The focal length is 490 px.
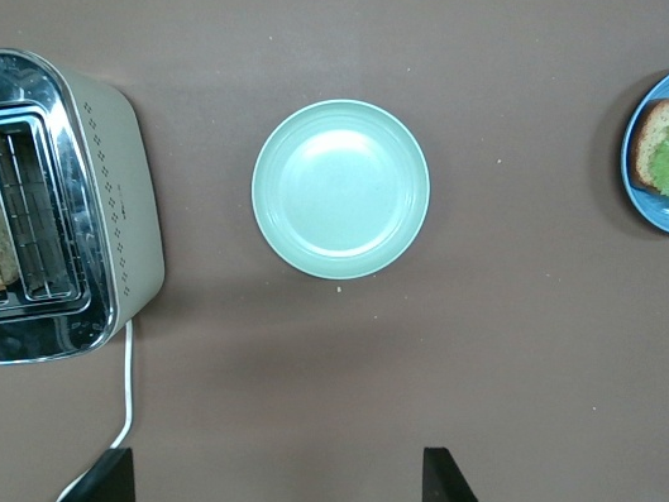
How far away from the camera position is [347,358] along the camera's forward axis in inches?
24.09

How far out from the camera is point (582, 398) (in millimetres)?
647

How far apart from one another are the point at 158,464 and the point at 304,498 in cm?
19.9

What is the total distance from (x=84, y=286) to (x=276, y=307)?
24.6cm

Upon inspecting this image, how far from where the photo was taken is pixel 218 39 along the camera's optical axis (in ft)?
1.760

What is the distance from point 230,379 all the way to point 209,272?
140 mm

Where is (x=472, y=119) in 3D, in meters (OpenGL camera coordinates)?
(0.157, 0.150, -0.574)

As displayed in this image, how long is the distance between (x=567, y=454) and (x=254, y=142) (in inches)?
22.73

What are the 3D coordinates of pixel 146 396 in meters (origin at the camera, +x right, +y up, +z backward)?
(-0.238, -0.184, -0.600)

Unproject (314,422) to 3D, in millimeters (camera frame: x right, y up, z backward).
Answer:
(-26, -223, -624)

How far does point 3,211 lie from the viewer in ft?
1.227

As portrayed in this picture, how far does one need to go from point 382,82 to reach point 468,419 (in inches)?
17.08

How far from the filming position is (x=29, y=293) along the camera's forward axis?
15.35 inches

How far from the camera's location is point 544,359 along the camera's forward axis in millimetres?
633

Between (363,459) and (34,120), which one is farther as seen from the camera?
(363,459)

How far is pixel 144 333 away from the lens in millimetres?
586

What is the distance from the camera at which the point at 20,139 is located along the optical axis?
0.380 metres

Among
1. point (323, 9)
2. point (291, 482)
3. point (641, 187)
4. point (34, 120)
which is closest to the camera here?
point (34, 120)

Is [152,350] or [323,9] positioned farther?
[152,350]

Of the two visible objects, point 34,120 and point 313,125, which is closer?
point 34,120

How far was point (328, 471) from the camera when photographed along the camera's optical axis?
2.091 feet

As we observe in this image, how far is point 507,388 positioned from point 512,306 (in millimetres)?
111

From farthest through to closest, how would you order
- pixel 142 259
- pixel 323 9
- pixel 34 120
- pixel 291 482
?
pixel 291 482 > pixel 323 9 > pixel 142 259 > pixel 34 120
